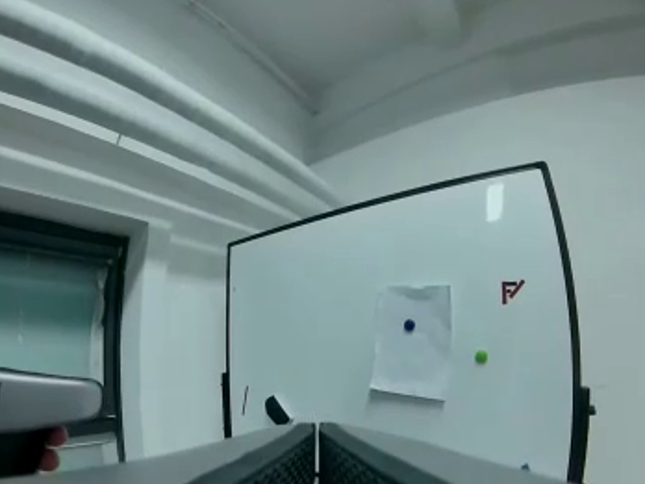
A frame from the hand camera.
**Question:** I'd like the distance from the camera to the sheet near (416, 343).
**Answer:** 72.5cm.

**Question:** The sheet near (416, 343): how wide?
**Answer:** 21.4cm.

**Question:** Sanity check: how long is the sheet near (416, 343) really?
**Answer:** 30.6cm.

